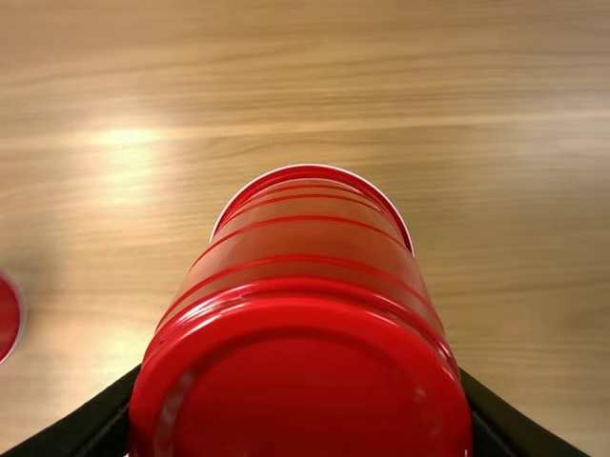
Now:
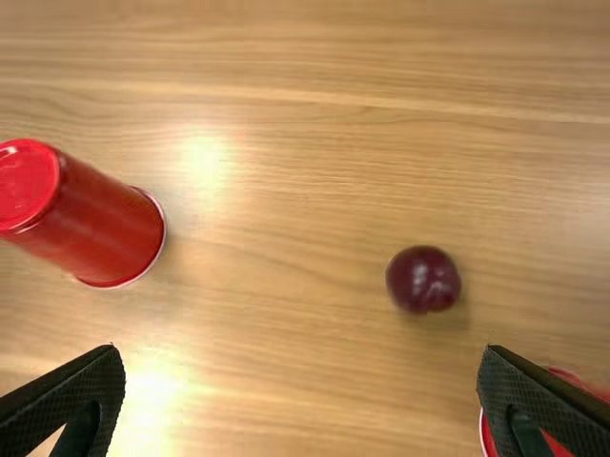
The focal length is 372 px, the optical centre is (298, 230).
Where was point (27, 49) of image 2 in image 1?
out of view
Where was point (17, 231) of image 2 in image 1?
out of view
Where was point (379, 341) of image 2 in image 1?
hidden
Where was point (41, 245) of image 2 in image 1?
out of view
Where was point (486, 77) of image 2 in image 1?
[337, 89]
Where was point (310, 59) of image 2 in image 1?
[153, 90]
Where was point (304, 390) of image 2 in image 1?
hidden
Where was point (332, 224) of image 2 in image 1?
hidden
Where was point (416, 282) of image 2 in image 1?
hidden
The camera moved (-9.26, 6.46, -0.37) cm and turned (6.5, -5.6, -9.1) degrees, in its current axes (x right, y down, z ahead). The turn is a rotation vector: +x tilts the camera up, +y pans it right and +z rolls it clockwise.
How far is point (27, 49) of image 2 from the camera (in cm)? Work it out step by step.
Match in image 1: out of view, so can't triangulate
Depth: about 40.2 cm
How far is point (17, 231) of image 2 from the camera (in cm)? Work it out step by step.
Match in image 1: out of view, so can't triangulate
Depth: about 21.4 cm
